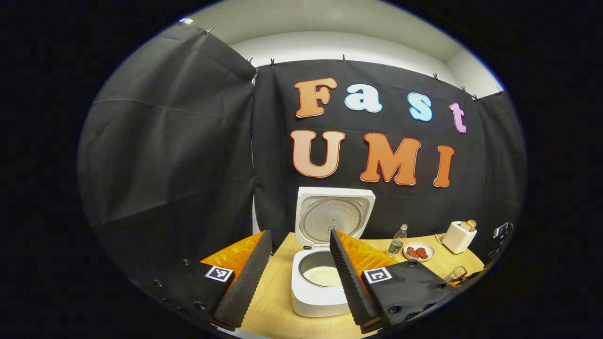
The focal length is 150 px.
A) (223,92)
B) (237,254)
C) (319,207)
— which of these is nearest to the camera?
(237,254)

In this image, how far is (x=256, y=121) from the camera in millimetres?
992

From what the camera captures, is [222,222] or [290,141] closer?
[222,222]

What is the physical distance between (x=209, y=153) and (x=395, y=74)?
1.332 m

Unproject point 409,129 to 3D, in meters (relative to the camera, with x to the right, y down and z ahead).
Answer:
(0.670, -0.295, 0.719)

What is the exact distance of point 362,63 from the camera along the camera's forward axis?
0.762 metres

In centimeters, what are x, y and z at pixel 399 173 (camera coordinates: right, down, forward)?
(58.1, 1.8, 75.2)

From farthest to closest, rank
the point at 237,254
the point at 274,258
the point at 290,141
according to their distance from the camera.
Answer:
the point at 290,141 > the point at 274,258 > the point at 237,254

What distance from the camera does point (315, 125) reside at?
34.93 inches

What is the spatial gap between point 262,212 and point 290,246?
38.6cm

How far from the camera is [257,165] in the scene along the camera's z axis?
1010mm

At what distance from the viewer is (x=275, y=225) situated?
3.333 ft

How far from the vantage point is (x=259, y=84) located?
0.969 m

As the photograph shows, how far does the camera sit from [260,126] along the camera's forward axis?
0.986m

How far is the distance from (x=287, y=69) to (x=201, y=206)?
1.182m

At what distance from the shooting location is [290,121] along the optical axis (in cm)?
93.0

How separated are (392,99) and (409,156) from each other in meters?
0.430

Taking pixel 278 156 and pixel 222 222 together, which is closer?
pixel 222 222

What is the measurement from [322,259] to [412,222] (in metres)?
0.703

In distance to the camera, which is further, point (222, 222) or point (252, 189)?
point (252, 189)

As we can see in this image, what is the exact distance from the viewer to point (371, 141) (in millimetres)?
791

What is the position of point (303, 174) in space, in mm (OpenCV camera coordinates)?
(17, 25, 929)

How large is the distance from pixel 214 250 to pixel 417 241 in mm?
1157
